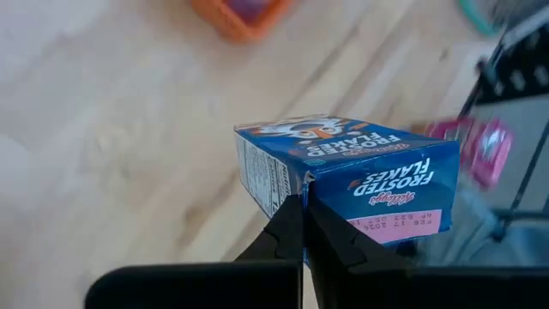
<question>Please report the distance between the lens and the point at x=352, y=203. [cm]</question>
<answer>10.7 cm or so.</answer>
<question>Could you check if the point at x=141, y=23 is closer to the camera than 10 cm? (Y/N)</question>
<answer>N.</answer>
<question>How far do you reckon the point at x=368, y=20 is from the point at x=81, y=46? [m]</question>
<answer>That's roughly 0.337 m.</answer>
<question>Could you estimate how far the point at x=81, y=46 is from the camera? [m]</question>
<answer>Somewhere near 0.238 m.</answer>
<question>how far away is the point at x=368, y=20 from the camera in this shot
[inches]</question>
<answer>Looks like 14.8 in.</answer>
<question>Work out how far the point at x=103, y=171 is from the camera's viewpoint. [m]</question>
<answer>Roughly 0.242 m.</answer>
